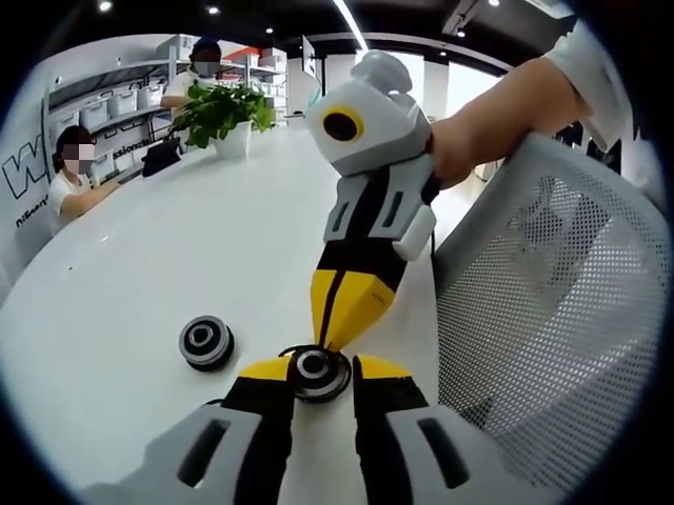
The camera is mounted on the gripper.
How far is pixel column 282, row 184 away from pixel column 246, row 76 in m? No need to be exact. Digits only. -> 3.4
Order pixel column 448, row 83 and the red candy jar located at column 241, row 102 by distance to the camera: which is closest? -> not visible
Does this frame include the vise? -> nope
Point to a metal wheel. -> column 318, row 375
